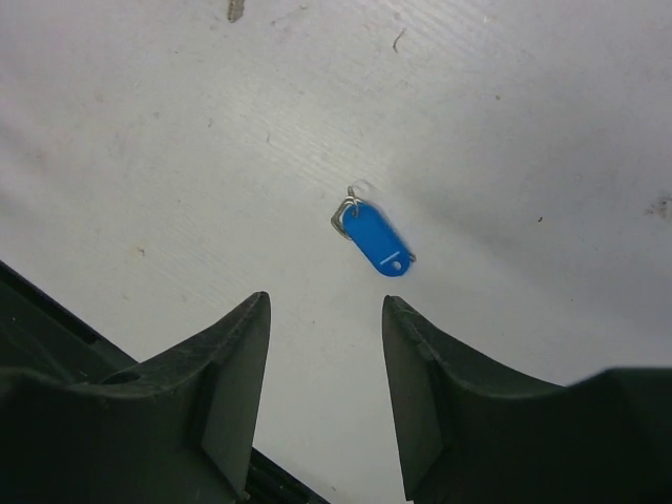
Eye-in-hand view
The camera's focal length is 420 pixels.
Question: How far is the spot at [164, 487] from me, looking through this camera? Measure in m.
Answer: Approximately 0.064 m.

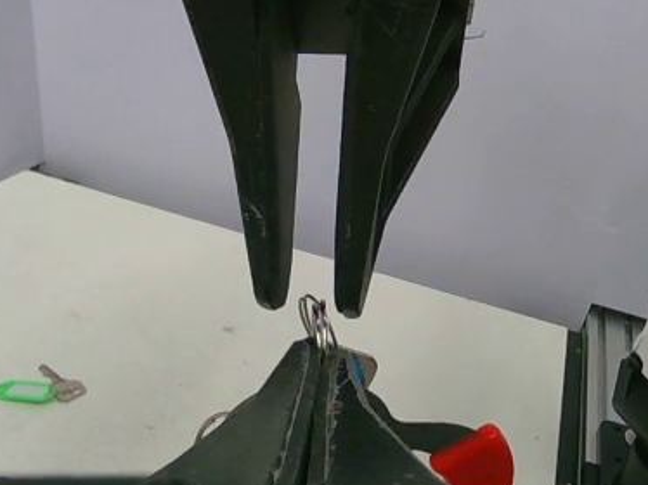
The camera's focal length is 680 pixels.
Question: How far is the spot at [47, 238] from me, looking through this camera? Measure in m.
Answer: Approximately 0.759 m.

